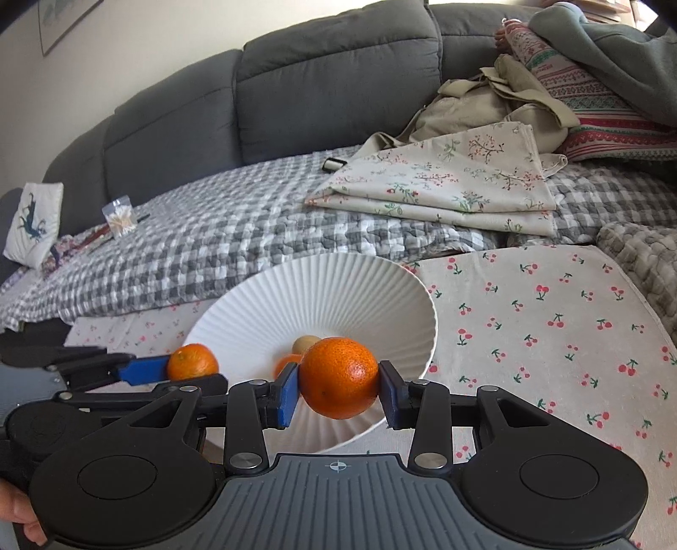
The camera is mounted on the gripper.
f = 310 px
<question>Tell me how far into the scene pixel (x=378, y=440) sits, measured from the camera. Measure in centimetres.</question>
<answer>Approx. 19.7 centimetres</answer>
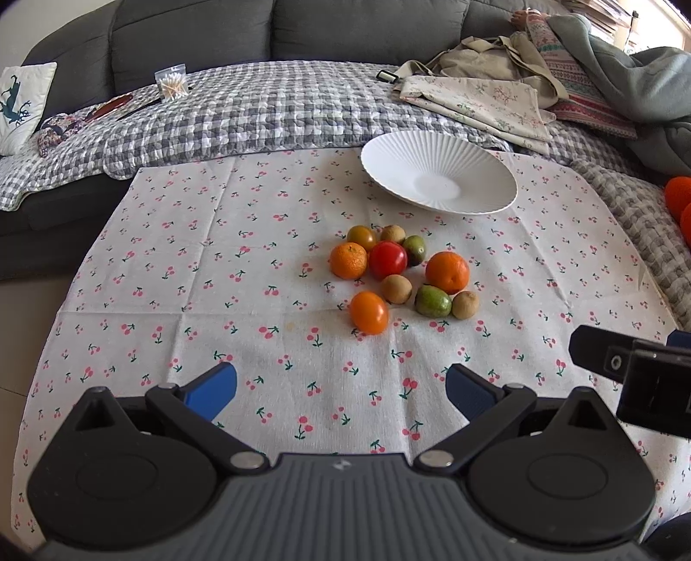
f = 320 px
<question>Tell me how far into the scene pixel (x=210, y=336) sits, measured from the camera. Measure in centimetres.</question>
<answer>Approx. 27.8 centimetres</answer>
